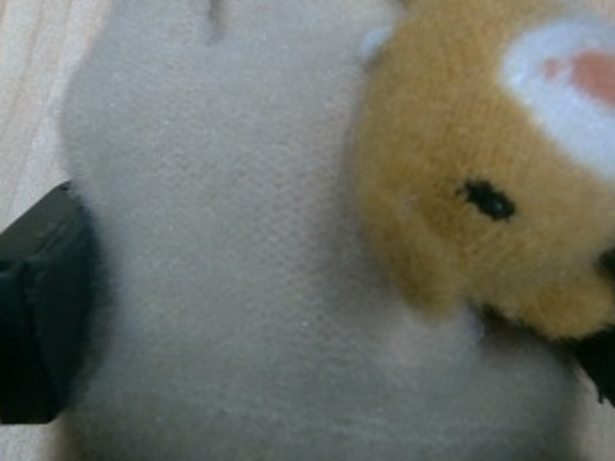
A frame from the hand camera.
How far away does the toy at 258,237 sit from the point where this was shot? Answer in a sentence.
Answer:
The toy at 258,237 appears at a camera distance of 6.9 centimetres.
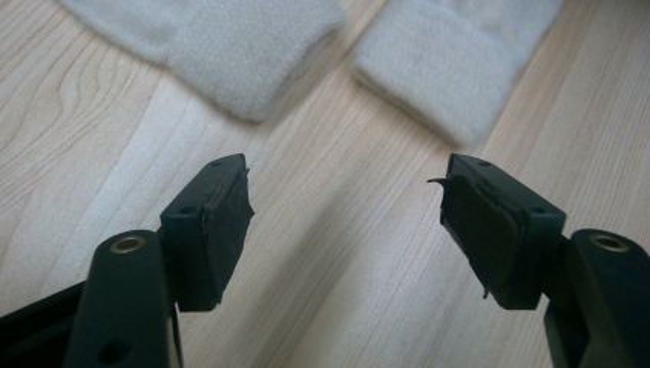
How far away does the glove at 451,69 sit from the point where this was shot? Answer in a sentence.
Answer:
The glove at 451,69 appears at a camera distance of 15.8 centimetres.
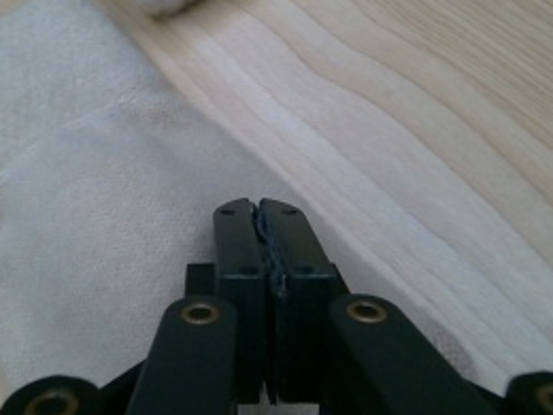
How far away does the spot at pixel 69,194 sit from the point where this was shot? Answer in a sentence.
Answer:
The spot at pixel 69,194 appears at a camera distance of 10.3 centimetres.
